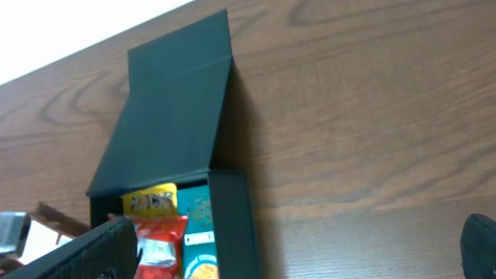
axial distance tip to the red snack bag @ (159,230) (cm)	24.1
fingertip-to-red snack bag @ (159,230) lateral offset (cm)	16.5 left
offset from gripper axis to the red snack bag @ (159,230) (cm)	16.5 left; 22.2 down
